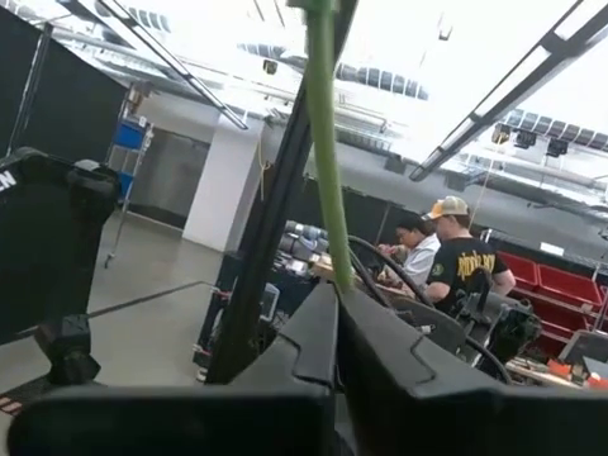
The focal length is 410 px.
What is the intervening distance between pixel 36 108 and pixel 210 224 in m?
3.60

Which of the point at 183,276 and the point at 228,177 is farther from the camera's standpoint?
the point at 228,177

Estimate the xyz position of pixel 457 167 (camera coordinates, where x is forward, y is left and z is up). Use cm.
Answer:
(472.0, -176.3, 69.1)

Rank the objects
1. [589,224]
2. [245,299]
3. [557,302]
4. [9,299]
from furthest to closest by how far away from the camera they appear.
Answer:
1. [589,224]
2. [557,302]
3. [9,299]
4. [245,299]

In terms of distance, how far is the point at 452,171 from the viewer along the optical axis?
15.610 feet

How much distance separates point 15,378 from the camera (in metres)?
2.08

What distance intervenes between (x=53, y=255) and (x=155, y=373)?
39.32 inches

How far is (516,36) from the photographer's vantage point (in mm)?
3005

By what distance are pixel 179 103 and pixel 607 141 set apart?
487.0cm

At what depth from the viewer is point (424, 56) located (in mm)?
3630

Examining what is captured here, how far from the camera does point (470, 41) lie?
3238 millimetres

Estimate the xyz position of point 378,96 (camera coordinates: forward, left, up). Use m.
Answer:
(4.449, -0.800, 1.422)

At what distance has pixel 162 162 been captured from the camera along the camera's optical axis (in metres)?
5.67

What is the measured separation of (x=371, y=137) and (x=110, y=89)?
308.5 cm

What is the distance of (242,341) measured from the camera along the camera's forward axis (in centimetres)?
57.7

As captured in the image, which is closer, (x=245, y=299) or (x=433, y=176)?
(x=245, y=299)

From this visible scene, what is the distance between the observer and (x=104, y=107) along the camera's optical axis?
2.58 m

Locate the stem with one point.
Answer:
[328, 165]
